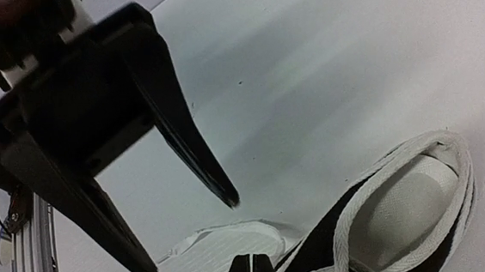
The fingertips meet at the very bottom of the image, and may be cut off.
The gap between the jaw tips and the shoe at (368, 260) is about 93 millimetres.
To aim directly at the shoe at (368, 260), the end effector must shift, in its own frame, down.
